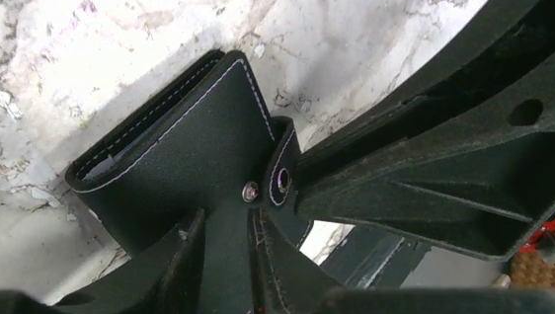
1. Of the spot at pixel (324, 280) and the spot at pixel (462, 57), which one is farther from the camera?
the spot at pixel (462, 57)
2. Tell me the distance between the spot at pixel (284, 24) and the spot at pixel (19, 93). A rough figure will do.
11 centimetres
3. What's the camera's distance to the spot at pixel (329, 267)? A rough figure will do.
28 centimetres
4. I want to know how far the spot at pixel (329, 267) is from the spot at pixel (324, 280). A rough figure will do.
21 centimetres
5. Is the spot at pixel (347, 31) nearer than 10 centimetres to the camera or not?
nope
